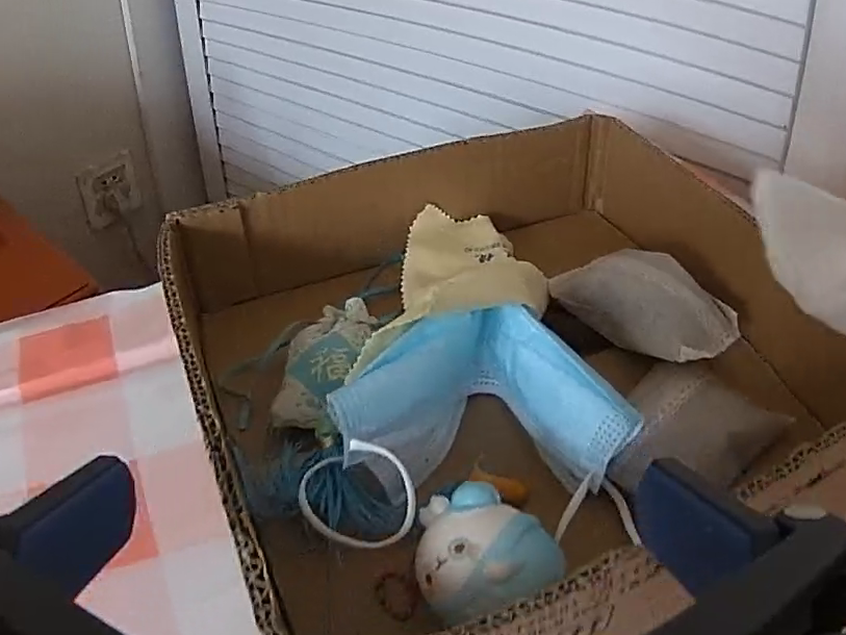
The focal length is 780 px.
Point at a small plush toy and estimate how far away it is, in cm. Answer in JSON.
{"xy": [485, 556], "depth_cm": 22.7}
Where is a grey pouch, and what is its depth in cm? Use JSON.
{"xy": [641, 298], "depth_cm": 32.9}
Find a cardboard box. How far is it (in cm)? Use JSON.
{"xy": [583, 189], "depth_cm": 45.2}
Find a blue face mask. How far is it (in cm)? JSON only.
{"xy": [398, 415], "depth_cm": 27.0}
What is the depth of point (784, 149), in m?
0.455
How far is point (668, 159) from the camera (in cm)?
37.9
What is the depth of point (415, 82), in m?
0.716
